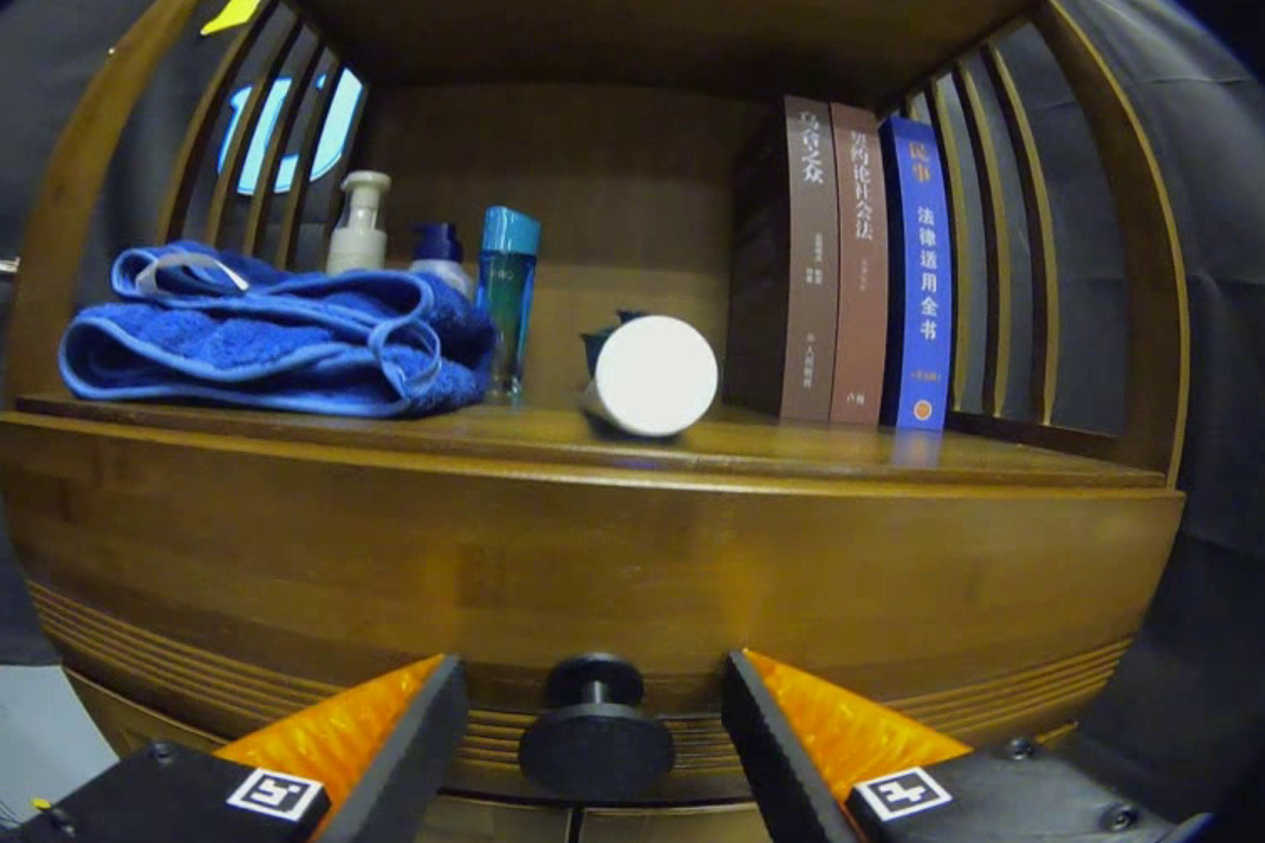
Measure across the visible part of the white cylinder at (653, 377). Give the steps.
Real size ~ 4.0 cm
Edge pixels: (591, 371), (719, 385)
Size in pixels = sqrt((719 - 591)**2 + (385 - 371)**2) = 129 px
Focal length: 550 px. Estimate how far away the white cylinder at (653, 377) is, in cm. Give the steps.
Distance from the camera = focal length * real size / size in pixels = 550 * 4.0 / 129 = 17.1 cm
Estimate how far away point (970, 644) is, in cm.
14.4
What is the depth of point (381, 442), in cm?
13.9
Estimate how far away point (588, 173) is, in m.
0.448
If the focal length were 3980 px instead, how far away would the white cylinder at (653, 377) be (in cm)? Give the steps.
Distance from the camera = focal length * real size / size in pixels = 3980 * 4.0 / 129 = 123.4 cm
